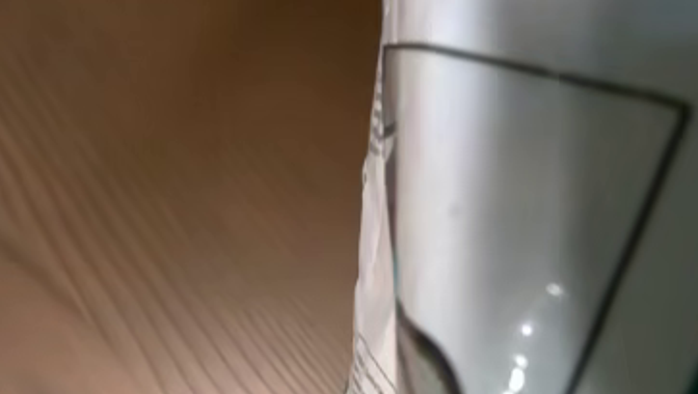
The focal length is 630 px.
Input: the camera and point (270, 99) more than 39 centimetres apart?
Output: No.
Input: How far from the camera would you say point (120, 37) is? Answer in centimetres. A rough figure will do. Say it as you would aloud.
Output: Thirty-one centimetres.
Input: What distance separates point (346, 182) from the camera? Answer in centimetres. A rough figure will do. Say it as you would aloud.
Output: Twenty-six centimetres.
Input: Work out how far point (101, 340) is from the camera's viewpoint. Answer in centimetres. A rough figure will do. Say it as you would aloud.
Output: Twenty-seven centimetres.
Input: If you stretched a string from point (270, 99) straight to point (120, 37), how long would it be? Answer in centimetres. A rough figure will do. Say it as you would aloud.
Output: Eight centimetres.
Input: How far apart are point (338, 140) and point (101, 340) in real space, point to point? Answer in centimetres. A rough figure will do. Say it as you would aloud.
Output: Thirteen centimetres.
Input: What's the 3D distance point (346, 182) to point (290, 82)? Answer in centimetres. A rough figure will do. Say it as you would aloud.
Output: Five centimetres.
